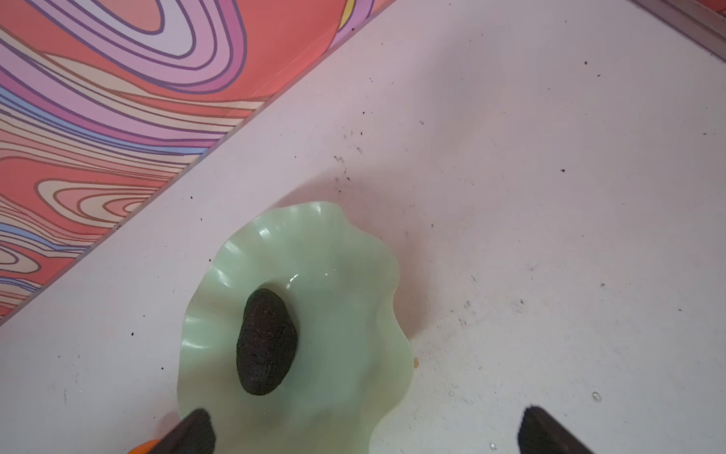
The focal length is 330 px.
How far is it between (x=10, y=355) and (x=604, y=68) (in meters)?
0.926

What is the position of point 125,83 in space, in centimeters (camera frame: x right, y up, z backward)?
(-30.8, 17.4, -43.3)

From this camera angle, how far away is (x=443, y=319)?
278 millimetres

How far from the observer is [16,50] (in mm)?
371

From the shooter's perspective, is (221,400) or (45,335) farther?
(45,335)

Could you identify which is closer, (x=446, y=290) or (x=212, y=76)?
(x=446, y=290)

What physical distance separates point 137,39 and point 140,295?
31.1 cm

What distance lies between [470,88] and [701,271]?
0.773 feet

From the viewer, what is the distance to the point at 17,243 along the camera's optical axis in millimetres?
540

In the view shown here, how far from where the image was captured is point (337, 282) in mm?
322

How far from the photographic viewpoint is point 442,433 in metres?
0.250

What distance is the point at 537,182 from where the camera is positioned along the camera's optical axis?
0.284 meters

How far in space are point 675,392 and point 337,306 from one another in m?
0.253

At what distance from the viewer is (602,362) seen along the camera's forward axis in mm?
224

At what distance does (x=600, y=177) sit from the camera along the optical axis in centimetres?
26.5

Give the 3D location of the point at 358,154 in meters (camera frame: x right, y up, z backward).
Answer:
(-0.005, 0.077, -0.379)

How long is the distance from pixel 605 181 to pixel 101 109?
0.583m

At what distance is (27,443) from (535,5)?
0.841 metres

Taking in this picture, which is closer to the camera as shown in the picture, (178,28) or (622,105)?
(622,105)

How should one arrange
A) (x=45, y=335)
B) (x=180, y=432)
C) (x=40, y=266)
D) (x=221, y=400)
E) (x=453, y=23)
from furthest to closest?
(x=40, y=266) → (x=45, y=335) → (x=453, y=23) → (x=221, y=400) → (x=180, y=432)

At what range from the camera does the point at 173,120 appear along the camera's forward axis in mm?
488

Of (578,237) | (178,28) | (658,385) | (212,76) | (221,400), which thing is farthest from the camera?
(212,76)

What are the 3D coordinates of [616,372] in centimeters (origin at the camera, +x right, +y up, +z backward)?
(17.3, -9.3, -21.9)
